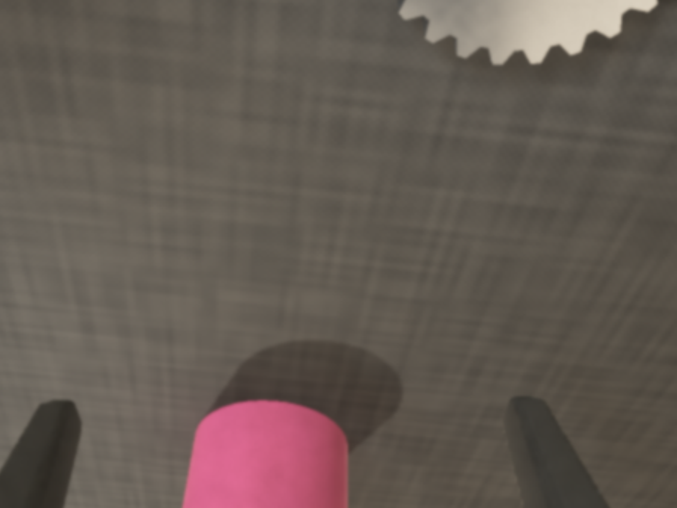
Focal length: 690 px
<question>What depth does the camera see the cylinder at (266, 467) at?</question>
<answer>20.1 cm</answer>
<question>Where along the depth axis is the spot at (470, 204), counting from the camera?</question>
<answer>16.2 cm</answer>
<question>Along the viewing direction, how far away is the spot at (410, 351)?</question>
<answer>20.0 cm</answer>
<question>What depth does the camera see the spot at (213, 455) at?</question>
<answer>20.9 cm</answer>
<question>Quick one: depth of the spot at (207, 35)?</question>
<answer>13.2 cm</answer>
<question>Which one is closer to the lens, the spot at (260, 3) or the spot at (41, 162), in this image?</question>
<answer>The spot at (260, 3)</answer>
